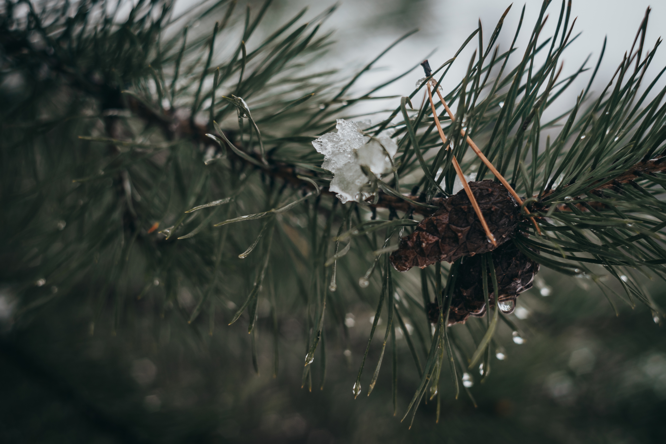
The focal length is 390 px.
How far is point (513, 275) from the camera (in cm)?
11.8
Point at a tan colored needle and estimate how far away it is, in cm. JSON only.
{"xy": [459, 172], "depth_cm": 11.5}
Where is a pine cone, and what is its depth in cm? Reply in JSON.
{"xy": [459, 228], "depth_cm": 11.2}
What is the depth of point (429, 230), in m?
0.113
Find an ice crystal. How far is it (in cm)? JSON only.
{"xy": [354, 156], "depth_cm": 11.5}
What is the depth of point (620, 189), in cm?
11.7
